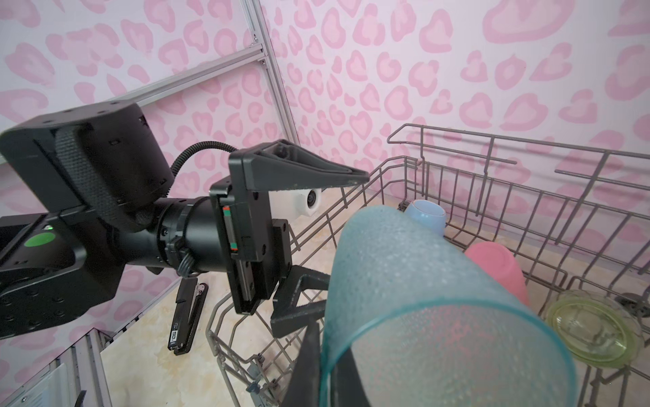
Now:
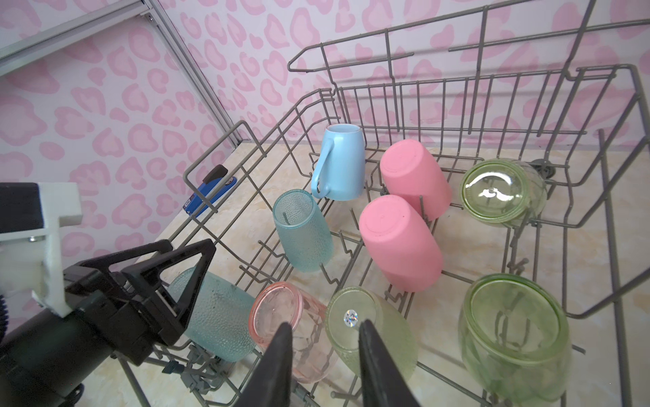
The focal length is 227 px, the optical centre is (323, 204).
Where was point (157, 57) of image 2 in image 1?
[259, 93]
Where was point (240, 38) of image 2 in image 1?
[335, 94]
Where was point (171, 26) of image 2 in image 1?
[277, 71]
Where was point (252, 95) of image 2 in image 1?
[329, 138]
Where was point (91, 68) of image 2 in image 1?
[211, 97]
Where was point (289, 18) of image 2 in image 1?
[387, 91]
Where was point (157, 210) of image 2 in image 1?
hidden
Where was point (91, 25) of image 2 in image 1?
[222, 67]
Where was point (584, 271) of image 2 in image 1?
out of view
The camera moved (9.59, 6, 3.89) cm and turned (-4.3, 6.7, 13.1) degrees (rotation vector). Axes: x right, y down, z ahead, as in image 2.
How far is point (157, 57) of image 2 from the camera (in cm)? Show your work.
Same point in image 1: (259, 93)
Lens distortion: small, but non-square pixels can throw off triangulation
Estimated depth: about 61.8 cm
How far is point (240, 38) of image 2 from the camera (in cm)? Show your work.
Same point in image 1: (335, 94)
Lens distortion: small, but non-square pixels can throw off triangulation
Estimated depth: about 55.8 cm
